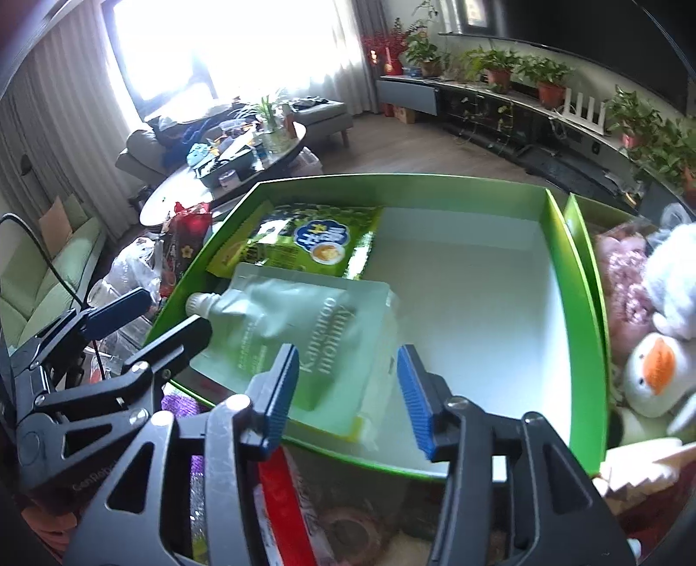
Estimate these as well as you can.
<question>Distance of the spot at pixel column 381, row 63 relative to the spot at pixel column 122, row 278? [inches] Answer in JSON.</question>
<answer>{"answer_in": 88.4}</answer>
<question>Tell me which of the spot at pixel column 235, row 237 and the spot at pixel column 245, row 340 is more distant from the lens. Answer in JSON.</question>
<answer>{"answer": "spot at pixel column 235, row 237"}</answer>
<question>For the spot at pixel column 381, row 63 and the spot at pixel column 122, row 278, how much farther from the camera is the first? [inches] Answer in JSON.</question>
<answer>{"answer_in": 44.0}</answer>
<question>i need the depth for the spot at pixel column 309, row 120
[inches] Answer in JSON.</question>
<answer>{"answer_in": 54.4}</answer>
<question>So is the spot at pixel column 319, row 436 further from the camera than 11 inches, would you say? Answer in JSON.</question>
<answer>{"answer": false}</answer>
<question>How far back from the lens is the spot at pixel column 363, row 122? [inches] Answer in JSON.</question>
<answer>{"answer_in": 80.5}</answer>
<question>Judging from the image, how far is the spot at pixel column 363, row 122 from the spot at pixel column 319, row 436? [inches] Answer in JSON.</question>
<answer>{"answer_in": 95.7}</answer>
